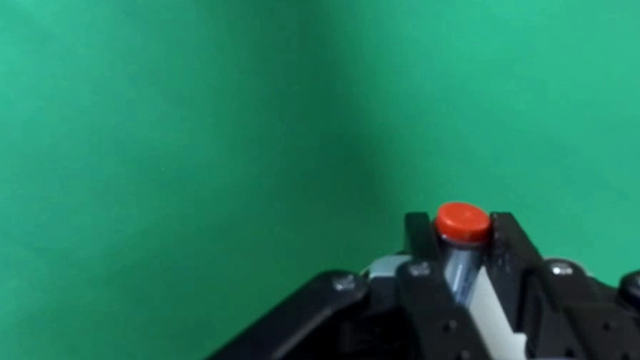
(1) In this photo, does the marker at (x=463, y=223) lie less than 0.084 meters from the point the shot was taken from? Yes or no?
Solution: no
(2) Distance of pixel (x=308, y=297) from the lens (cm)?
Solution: The depth is 11.4 centimeters.
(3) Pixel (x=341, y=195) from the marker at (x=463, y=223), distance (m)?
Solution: It's about 0.113 meters.
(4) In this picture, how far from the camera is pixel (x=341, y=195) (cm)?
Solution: Estimated at 26.3 centimeters.
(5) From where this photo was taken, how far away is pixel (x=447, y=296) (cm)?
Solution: Depth: 11.0 centimeters.
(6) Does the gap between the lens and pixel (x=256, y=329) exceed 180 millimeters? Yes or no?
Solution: no
